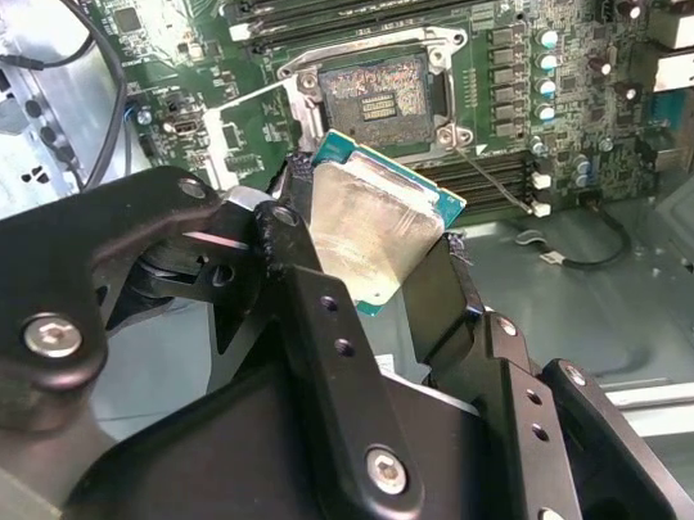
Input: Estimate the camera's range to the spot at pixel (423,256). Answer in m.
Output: 0.150
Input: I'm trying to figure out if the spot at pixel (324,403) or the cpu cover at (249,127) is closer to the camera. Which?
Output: spot at pixel (324,403)
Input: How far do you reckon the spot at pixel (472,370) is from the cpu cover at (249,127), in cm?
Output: 23.1
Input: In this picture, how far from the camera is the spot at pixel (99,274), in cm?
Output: 7.7
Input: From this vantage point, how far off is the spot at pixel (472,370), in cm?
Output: 10.4
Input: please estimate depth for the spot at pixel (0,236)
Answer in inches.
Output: 2.7
